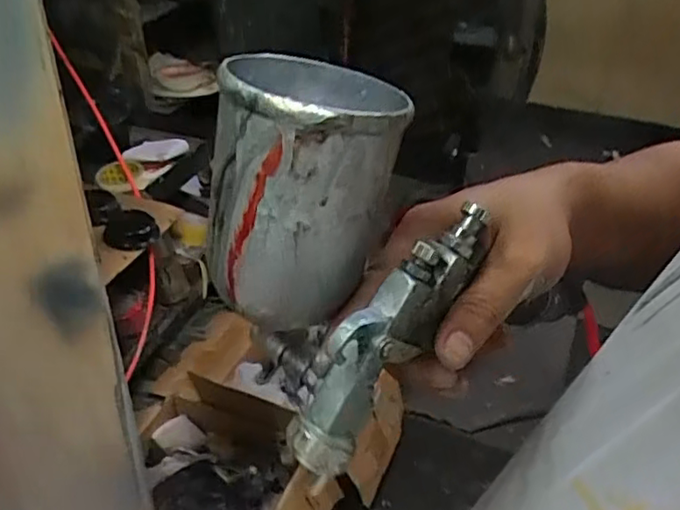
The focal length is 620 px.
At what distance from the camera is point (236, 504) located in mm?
1221

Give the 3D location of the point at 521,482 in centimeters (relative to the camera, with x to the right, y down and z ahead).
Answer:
(10.1, 12.7, 34.9)

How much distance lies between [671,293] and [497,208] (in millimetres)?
92

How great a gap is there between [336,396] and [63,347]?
55.4 cm

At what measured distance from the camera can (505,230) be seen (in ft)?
0.986

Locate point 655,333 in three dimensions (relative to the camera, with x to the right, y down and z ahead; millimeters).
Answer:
(149, 37, 295)

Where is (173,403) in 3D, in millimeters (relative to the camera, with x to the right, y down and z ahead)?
(-369, 328, 1382)

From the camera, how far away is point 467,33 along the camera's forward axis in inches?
95.79

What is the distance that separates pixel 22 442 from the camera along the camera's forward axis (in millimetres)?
918

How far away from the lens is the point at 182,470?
1.295 m

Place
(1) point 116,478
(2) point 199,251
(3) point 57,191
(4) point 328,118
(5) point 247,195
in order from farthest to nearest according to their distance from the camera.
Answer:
(2) point 199,251
(1) point 116,478
(3) point 57,191
(5) point 247,195
(4) point 328,118

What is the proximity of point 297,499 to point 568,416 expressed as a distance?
103.8cm

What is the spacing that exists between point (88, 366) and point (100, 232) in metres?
0.423

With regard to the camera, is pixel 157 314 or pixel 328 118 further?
pixel 157 314

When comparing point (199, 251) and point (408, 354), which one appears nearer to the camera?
point (408, 354)

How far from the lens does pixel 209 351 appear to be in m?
1.586

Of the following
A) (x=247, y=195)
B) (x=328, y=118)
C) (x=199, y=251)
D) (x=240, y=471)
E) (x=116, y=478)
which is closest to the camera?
(x=328, y=118)

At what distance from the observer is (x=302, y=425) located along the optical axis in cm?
28.2

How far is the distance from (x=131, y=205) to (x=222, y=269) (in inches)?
36.20

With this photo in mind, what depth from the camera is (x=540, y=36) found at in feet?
6.302

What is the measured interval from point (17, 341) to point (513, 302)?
63.9cm

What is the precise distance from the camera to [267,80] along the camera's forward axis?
0.295 meters

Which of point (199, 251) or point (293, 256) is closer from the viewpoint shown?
point (293, 256)
